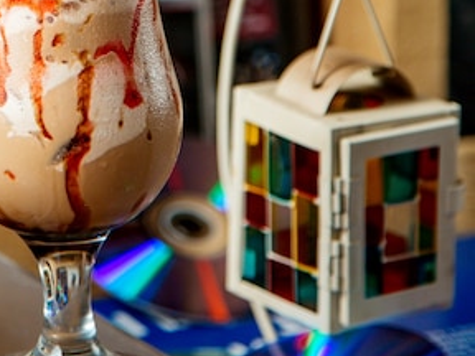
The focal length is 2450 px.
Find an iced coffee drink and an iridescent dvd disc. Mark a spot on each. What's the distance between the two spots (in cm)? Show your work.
Iced coffee drink: pixel (61, 78), depth ≈ 81.2 cm
Iridescent dvd disc: pixel (175, 249), depth ≈ 127.9 cm
Gap in the image plane ≈ 12.0 cm
Depth gap = 127.9 - 81.2 = 46.7 cm
Straight-line distance = sqrt(gap in the image plane^2 + depth gap^2) = sqrt(12.0^2 + 46.7^2) = 48.2 cm
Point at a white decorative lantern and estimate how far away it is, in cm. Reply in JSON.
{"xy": [333, 168], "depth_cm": 95.5}
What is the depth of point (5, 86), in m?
0.819
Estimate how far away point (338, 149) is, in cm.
95.4
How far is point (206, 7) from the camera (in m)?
1.497
